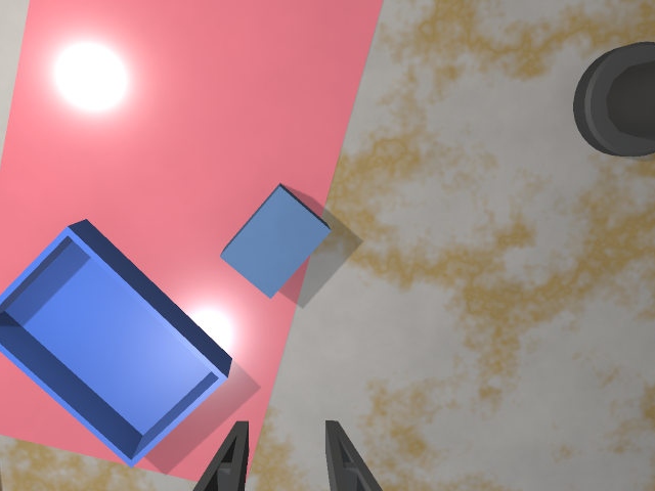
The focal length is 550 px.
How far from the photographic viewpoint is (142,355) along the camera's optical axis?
1.589ft

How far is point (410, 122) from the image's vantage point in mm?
471

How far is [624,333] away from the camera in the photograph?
20.51 inches

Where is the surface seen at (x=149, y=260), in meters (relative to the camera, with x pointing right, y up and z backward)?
(-0.155, -0.013, -0.473)

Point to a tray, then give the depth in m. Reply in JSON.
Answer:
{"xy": [104, 342], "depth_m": 0.479}

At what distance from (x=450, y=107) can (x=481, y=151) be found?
4.6 centimetres

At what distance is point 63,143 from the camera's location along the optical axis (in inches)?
17.68

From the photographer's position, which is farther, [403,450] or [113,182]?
[403,450]

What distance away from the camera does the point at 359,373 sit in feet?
1.666

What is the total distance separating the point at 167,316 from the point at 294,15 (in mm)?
266

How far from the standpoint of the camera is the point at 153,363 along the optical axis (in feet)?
1.596

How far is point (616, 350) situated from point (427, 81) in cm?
29.8

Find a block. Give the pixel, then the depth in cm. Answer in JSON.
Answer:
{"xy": [275, 240], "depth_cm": 43.8}

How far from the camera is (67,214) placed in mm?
460

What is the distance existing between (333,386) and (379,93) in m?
0.262

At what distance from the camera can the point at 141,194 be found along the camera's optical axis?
0.462 meters

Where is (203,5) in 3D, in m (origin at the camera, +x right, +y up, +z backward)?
(-0.100, 0.194, -0.439)
